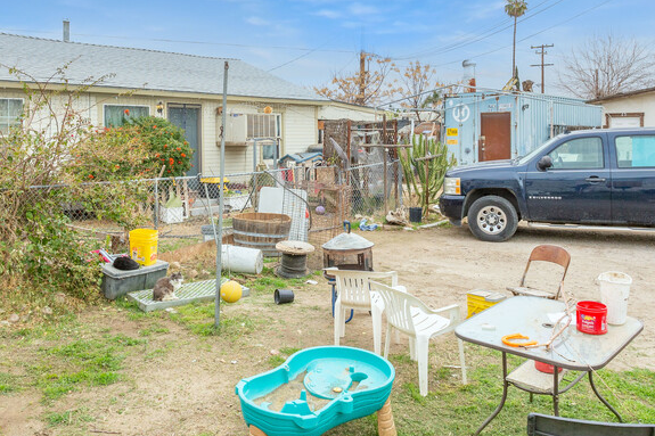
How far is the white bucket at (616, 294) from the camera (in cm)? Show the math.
Endpoints: (617, 271), (610, 324)
True span ≈ 33.0 cm
Apparent span = √((617 − 610)² + (324 − 271)²) = 53 px
Focal length ≈ 560 px
Depth = focal length × true span / apparent span = 560 × 33.0 / 53 = 348.7 cm
